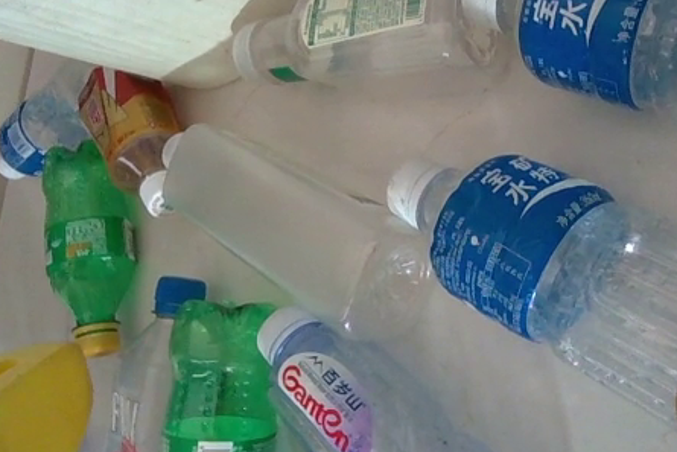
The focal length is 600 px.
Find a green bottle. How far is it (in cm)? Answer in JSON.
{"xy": [90, 233], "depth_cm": 43.3}
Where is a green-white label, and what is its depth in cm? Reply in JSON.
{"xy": [356, 9], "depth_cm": 28.4}
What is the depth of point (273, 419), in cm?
32.4
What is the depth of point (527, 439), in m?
0.25
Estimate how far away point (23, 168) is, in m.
0.53
